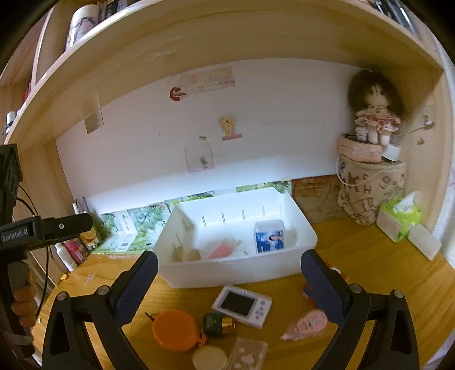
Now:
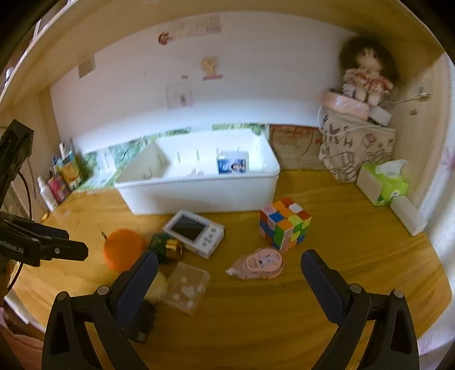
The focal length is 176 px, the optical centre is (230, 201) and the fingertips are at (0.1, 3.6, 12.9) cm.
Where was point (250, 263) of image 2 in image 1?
[302, 327]
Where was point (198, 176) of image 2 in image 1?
[242, 256]
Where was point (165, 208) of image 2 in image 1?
[207, 283]
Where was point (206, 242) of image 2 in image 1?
[259, 315]
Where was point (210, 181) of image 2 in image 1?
[253, 259]
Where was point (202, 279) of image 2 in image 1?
[262, 349]
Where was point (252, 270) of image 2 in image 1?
[304, 332]
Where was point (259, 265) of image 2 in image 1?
[309, 327]
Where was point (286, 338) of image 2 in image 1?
out of view
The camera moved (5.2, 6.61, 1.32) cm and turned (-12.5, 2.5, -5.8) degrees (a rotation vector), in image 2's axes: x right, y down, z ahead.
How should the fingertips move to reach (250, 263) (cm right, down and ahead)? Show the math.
Same point in image 1: (302, 327)
Lens distortion: too large to triangulate
Depth by eye: about 22.2 cm
Right of the camera: about 2.7 cm
Down from the camera: about 8.3 cm
Offset = (right, down, depth) - fingertips = (2.7, 8.3, 22.2) - (0.1, 3.6, 12.9) = (2.6, 4.7, 9.3) cm
Is that point where the fingertips would close? no
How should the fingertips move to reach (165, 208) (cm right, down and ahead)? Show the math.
Same point in image 1: (207, 283)
Lens distortion: small
Corrected for the turn = (207, 283) rotated by (12.5, -2.5, 5.8) degrees = (195, 238)
Shift in x = 195 - 165 = 30 px
Pixels from centre = 195 - 230 = -35 px
Depth = (focal length * move right - pixels from centre * move ahead) / shift = (176 * 5.2 - (-35) * 1.32) / 30 = (915.2 - (-46.2)) / 30 = 961.4 / 30 = 32.0 cm
Right of the camera: about -12.4 cm
Down from the camera: about 1.4 cm
Offset = (right, down, depth) - fingertips = (-12.4, 1.4, 32.0) - (0.1, 3.6, 12.9) = (-12.5, -2.2, 19.1) cm
Is that point where the fingertips would close? no
